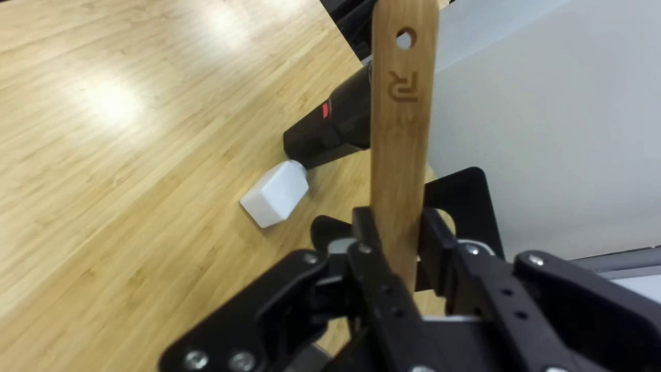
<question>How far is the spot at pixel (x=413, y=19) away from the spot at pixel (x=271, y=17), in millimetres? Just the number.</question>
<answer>376</answer>
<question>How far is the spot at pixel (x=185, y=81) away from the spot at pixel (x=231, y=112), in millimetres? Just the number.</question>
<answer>50</answer>
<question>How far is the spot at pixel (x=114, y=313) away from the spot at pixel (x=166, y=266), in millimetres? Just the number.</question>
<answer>45</answer>
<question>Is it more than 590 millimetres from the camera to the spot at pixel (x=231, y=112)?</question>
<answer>no</answer>
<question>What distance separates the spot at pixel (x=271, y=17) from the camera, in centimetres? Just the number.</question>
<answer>47.1</answer>
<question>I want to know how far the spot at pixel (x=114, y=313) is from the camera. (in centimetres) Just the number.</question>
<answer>24.5</answer>
